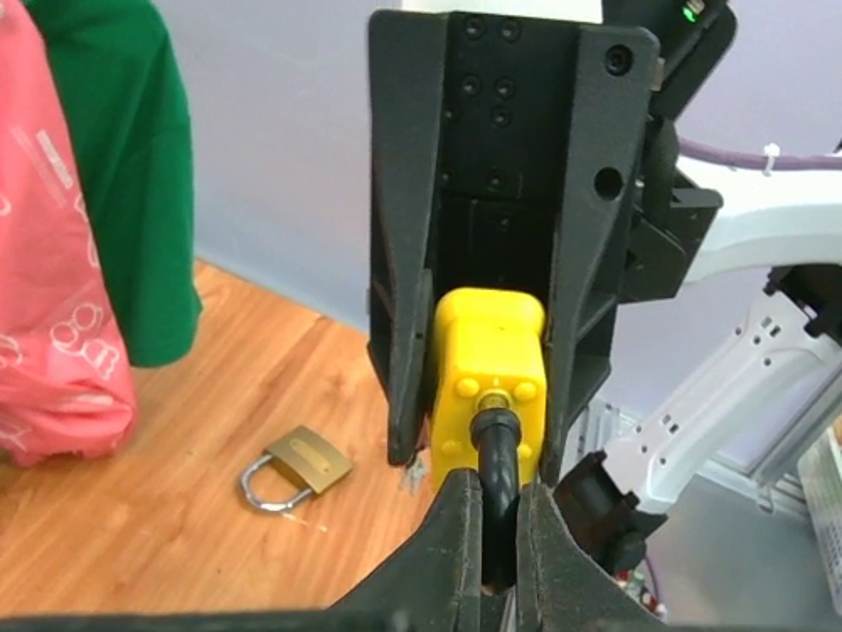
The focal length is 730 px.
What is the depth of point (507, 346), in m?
0.162
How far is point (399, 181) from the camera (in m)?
0.190
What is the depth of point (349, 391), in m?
0.772
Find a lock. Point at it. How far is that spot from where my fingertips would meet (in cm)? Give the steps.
Where the fingertips would meet: at (501, 493), depth ≈ 14.9 cm
Lock: at (310, 462), depth ≈ 66.1 cm
Ahead = object depth - fingertip depth = 66.1 - 14.9 = 51.2 cm
Right of the fingertips ≈ -17.5 cm
Down from the fingertips ≈ 3.6 cm
Total distance = √(ahead² + right² + down²) = √(51.2² + (-17.5)² + 3.6²) = 54.2 cm
